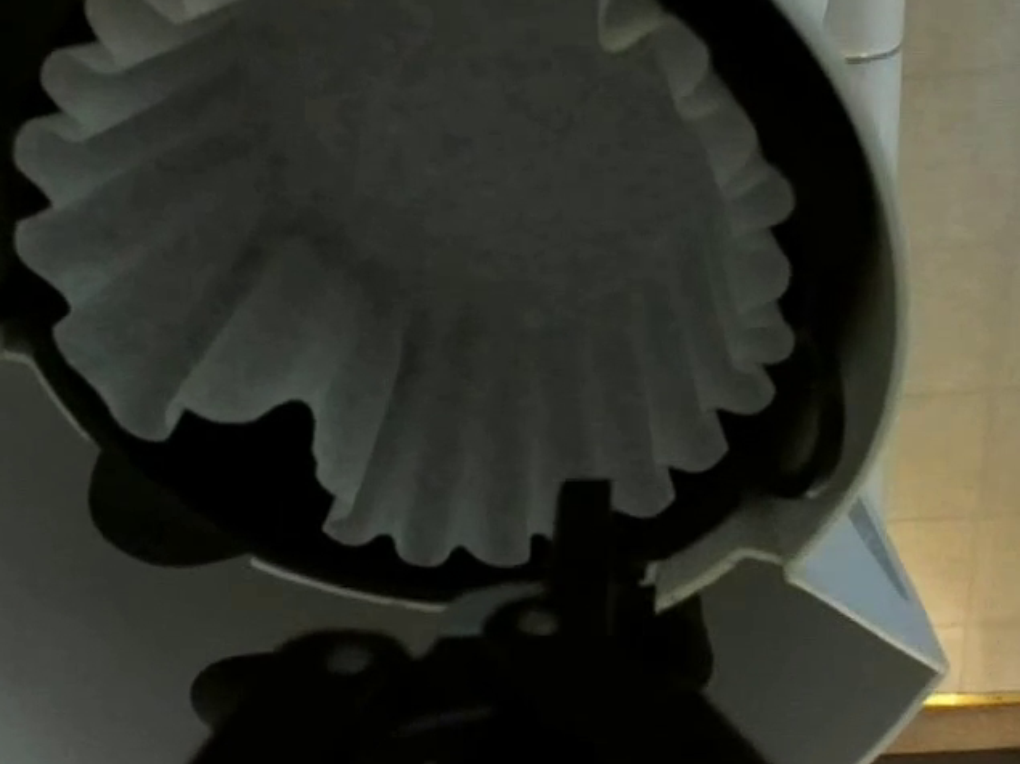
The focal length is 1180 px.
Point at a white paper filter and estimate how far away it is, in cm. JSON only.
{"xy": [420, 196], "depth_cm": 23.5}
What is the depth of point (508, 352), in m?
0.25
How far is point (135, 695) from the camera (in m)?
0.24
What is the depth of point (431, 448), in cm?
22.9
